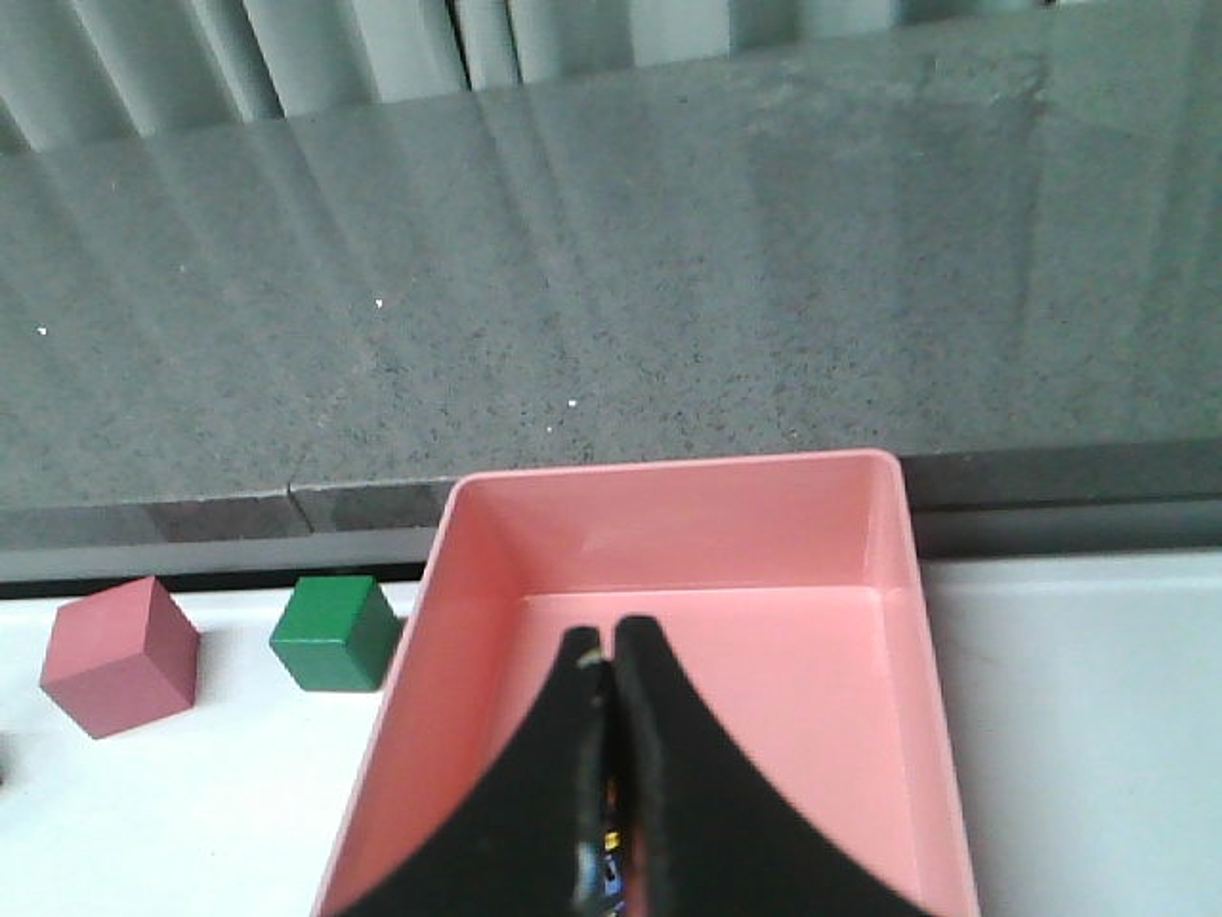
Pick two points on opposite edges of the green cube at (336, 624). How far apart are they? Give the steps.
Physical size ≈ 6.5 cm
Opposite edges: (336, 577), (336, 690)
Size in the image = 690 - 577 = 113 px
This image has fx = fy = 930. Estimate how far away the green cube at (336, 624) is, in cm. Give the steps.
Depth = focal length × physical size / size in the image = 930 × 6.5 / 113 = 53.5 cm
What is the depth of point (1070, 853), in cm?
41.1
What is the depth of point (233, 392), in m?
0.651
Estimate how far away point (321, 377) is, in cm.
64.5
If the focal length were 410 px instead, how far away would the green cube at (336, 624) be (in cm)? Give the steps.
Depth = focal length × physical size / size in the image = 410 × 6.5 / 113 = 23.6 cm
